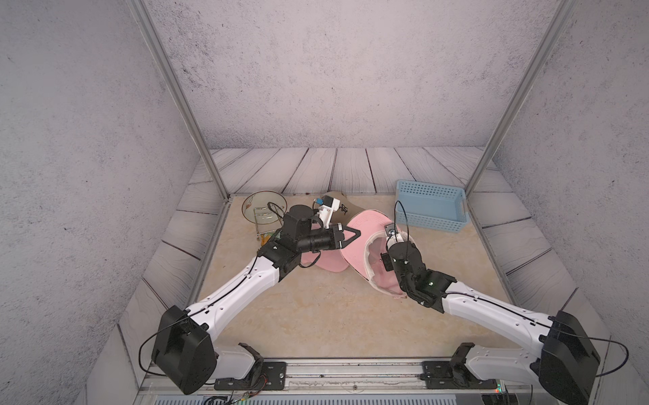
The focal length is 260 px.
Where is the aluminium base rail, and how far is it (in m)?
(272, 381), 0.732 m
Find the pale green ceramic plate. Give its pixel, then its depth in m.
(255, 208), 1.006 m
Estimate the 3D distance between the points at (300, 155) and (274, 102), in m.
0.243
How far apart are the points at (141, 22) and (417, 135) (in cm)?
96.6
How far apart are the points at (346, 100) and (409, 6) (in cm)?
32.0
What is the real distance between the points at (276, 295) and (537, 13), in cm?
118.9
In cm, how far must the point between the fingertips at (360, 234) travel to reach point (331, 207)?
11.6
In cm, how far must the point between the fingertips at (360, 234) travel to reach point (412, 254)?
17.0
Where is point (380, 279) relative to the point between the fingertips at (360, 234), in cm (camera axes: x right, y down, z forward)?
6.7, 14.7, 7.3
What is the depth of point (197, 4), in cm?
71.8
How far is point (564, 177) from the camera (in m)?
0.742
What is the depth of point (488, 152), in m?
1.067
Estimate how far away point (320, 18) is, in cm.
74.6
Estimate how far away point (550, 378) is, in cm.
42.5
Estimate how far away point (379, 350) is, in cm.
80.1
